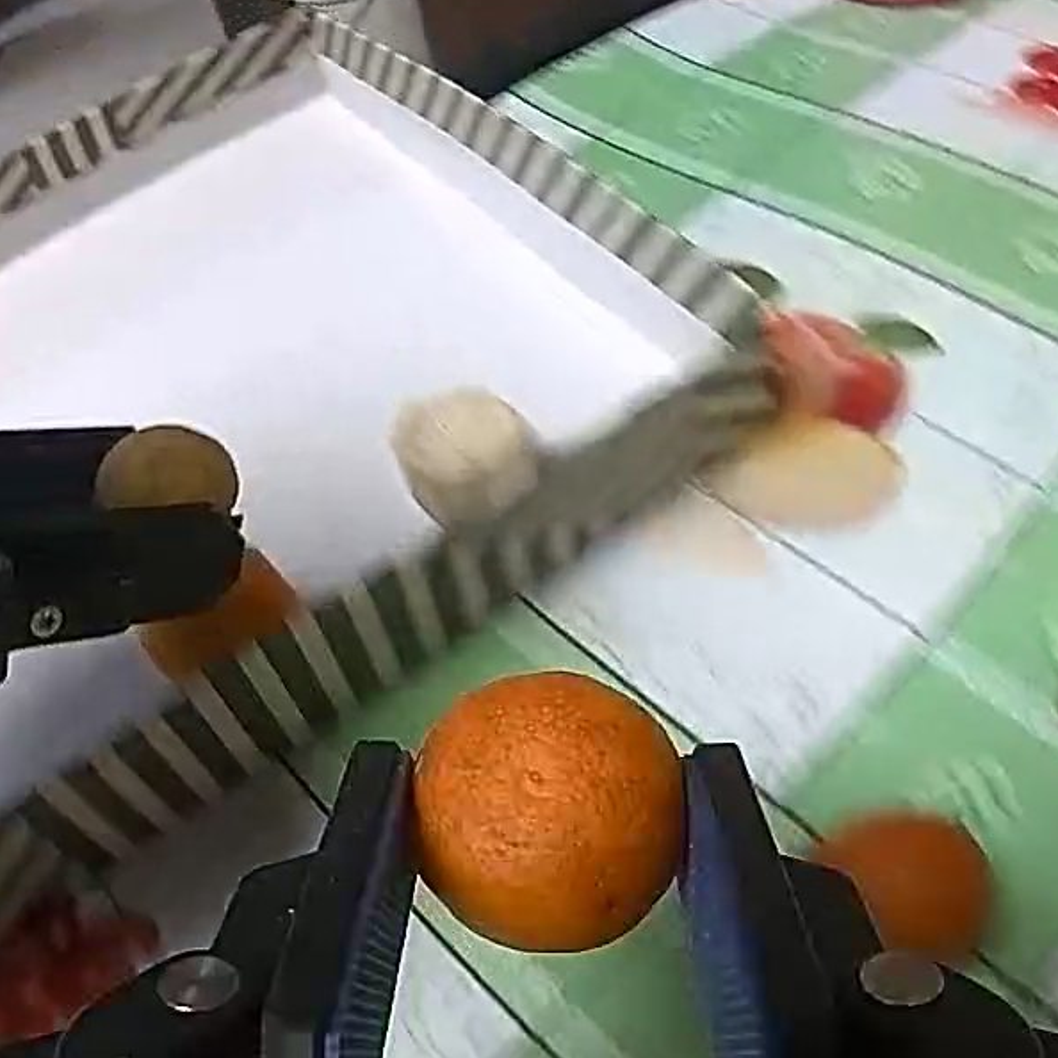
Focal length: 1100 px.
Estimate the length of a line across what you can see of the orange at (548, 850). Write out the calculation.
Actual size ~ 3.1 cm
Edge pixels: (548, 672), (548, 952)
Size in the image = 952 - 672 = 280 px
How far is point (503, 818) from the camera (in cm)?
10.9
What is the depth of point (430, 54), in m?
1.784
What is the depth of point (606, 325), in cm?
27.9
